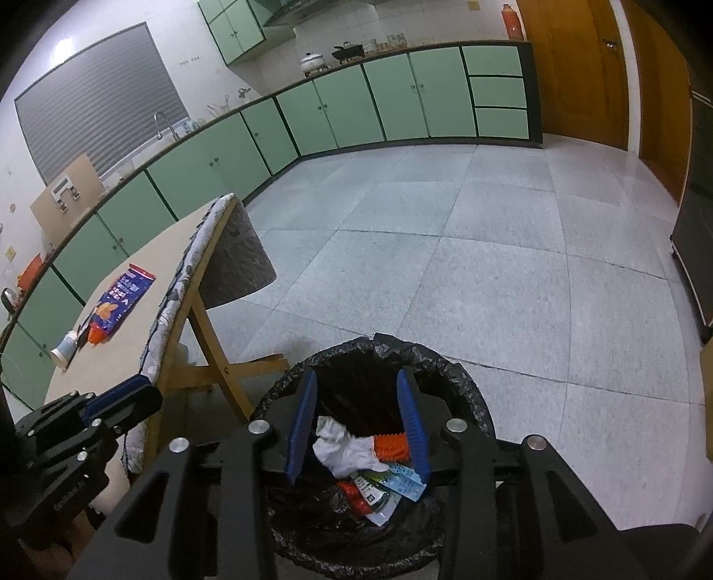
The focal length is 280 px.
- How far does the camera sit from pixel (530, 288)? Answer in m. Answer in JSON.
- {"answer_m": 0.700}
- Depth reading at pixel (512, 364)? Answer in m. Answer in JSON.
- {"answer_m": 0.583}
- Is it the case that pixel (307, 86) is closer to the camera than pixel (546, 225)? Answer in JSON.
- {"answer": false}
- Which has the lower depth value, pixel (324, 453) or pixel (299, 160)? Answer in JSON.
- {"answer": "pixel (324, 453)"}
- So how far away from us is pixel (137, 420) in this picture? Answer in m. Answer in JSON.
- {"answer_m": 0.106}
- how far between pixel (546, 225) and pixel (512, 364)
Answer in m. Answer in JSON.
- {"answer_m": 0.635}
